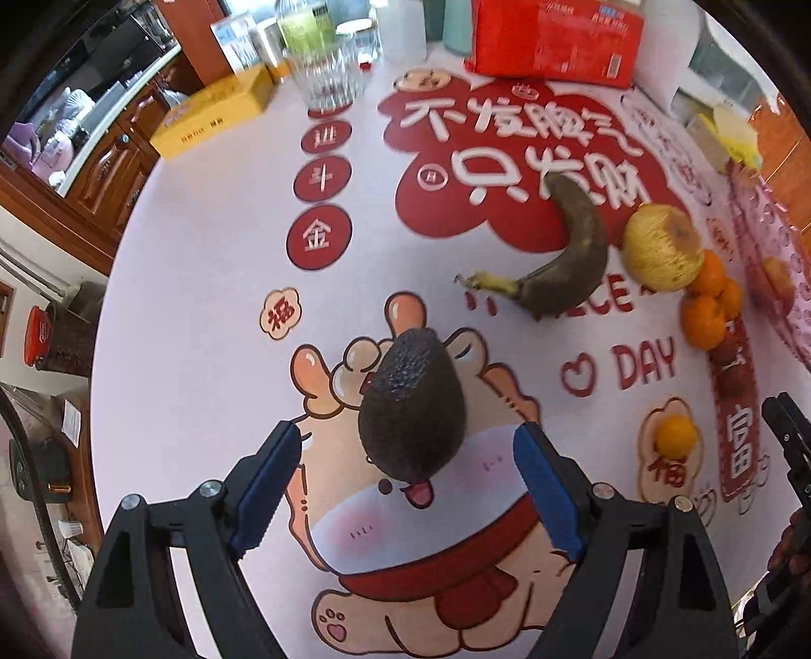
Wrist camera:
What would you say the width of the avocado near [411, 403] is? Answer in cm. Reply in plain English.
Answer: The width of the avocado near [411, 403] is 5.7 centimeters.
If I'm looking through this camera, how far away is the dark banana near [567, 254]? Answer in cm. Reply in plain English.
Answer: The dark banana near [567, 254] sits 18.1 centimeters from the camera.
Quick check: how far is the tabletop near [203, 284] from the yellow-brown pear near [661, 249]? Answer in cm. Reply in plain English.
Answer: In the real scene, the tabletop near [203, 284] and the yellow-brown pear near [661, 249] are separated by 36.2 centimeters, point to point.
hey which is further back, the tabletop near [203, 284] or the avocado near [411, 403]
Reply in plain English.
Answer: Given the tabletop near [203, 284] and the avocado near [411, 403], the farther one from the lens is the tabletop.
